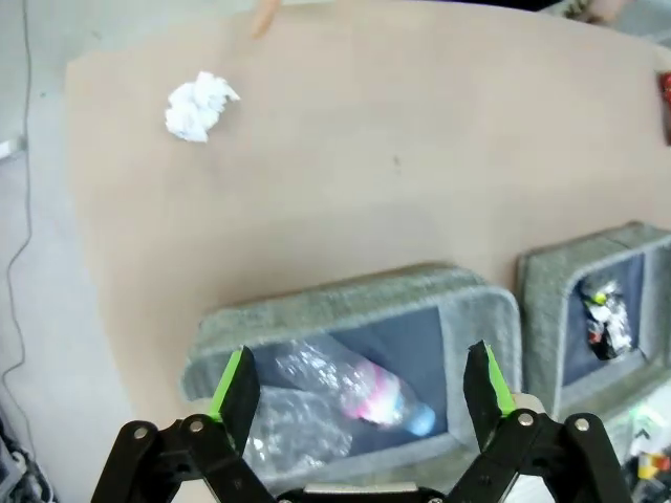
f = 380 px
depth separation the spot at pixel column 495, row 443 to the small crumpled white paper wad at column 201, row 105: 0.212 meters.
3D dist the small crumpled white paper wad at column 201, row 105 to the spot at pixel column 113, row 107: 0.100 meters.
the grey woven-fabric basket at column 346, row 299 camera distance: 0.315 meters.
